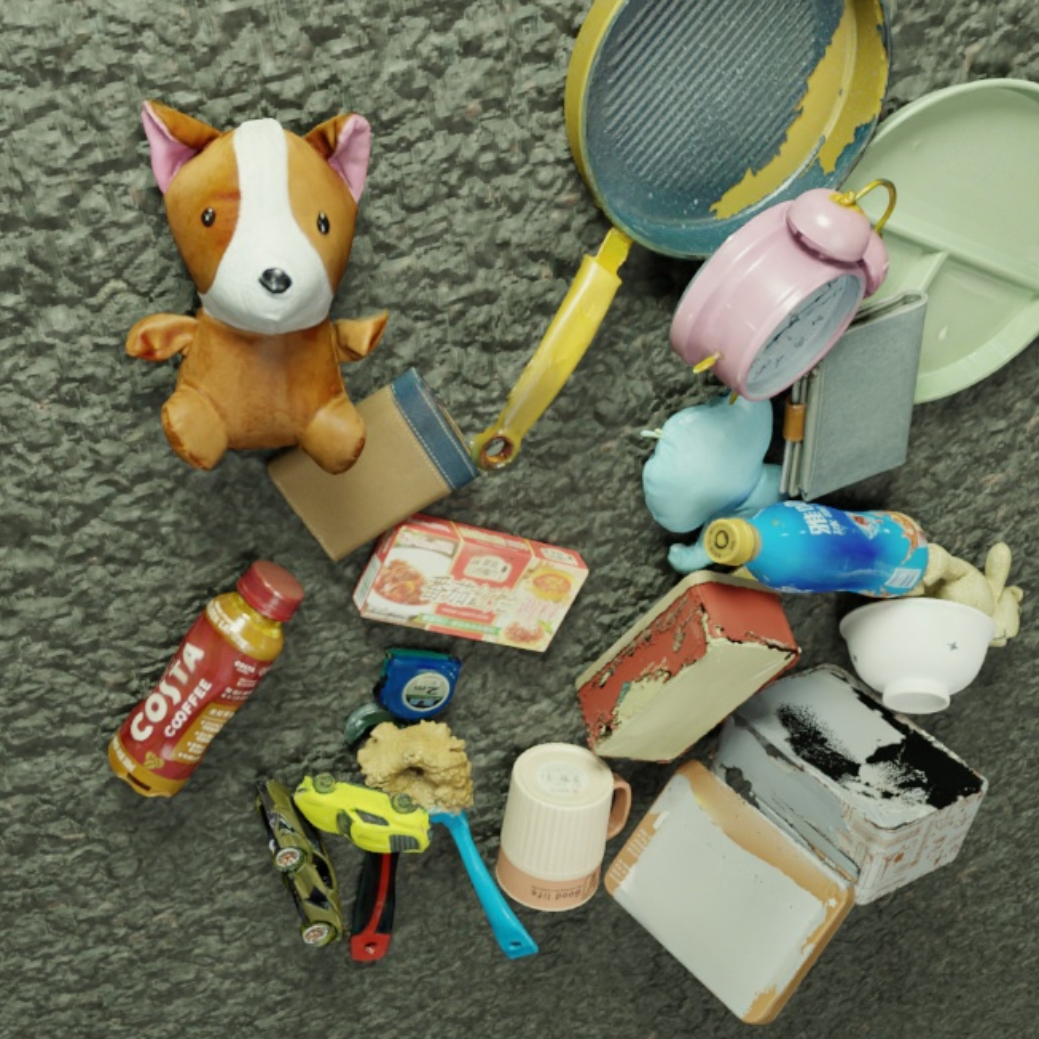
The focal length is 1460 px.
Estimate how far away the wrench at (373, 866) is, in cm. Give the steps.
Edges: (372, 700), (370, 962)
Real size across the view ≈ 20.3 cm
Size in pixels = √((372 - 370)² + (962 - 700)²) = 262 px
Distance from the camera = focal length · real size / size in pixels = 1460 · 20.3 / 262 = 113.1 cm
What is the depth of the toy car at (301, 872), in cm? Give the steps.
Edges: (269, 778), (333, 942)
Real size across the view ≈ 13.0 cm
Size in pixels = √((333 - 269)² + (942 - 778)²) = 176 px
Distance from the camera = focal length · real size / size in pixels = 1460 · 13.0 / 176 = 107.8 cm
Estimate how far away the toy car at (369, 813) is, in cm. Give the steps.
Edges: (293, 799), (429, 833)
Real size across the view ≈ 10.0 cm
Size in pixels = √((429 - 293)² + (833 - 799)²) = 140 px
Distance from the camera = focal length · real size / size in pixels = 1460 · 10.0 / 140 = 104.3 cm
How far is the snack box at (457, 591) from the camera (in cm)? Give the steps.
Edges: (368, 561), (573, 603)
Real size across the view ≈ 14.5 cm
Size in pixels = √((573 - 368)² + (603 - 561)²) = 209 px
Distance from the camera = focal length · real size / size in pixels = 1460 · 14.5 / 209 = 101.3 cm
